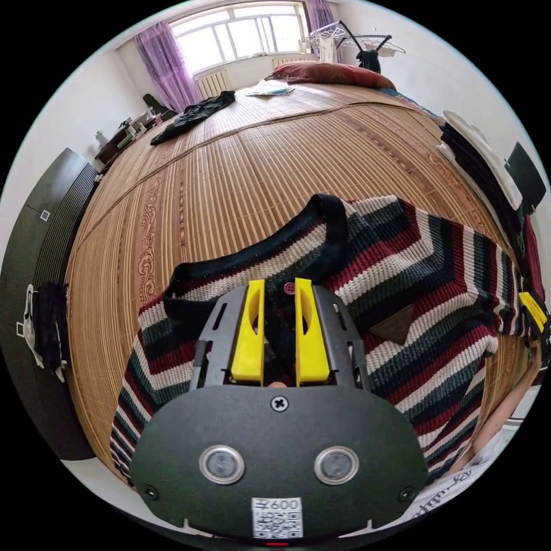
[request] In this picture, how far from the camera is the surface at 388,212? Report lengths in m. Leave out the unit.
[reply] 0.207
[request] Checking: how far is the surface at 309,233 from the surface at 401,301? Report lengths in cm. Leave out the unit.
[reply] 15.7
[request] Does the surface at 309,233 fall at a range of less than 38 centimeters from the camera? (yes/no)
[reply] yes
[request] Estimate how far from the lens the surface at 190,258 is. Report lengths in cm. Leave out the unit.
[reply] 24.6
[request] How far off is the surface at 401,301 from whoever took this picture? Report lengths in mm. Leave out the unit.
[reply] 173
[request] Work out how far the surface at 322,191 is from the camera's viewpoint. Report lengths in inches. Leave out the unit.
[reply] 9.5
